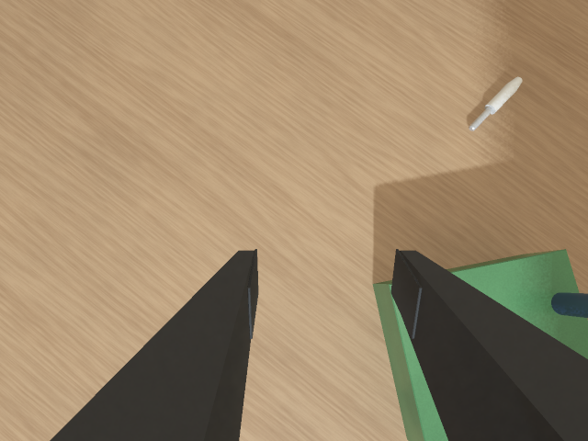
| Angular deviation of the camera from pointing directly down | 9 deg |
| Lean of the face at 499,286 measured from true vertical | 90 deg |
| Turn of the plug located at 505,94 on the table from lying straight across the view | 45 deg |
